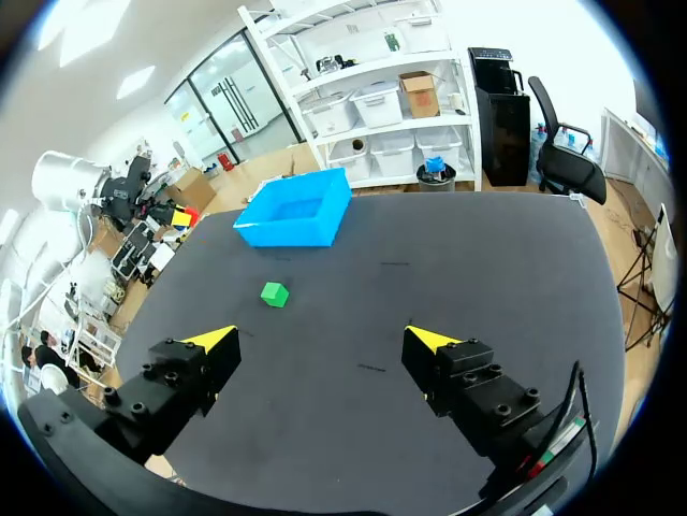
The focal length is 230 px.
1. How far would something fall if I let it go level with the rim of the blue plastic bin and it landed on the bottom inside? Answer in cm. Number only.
7.0
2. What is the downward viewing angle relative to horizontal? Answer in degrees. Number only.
46
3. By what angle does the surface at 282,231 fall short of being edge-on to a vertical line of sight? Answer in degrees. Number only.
0
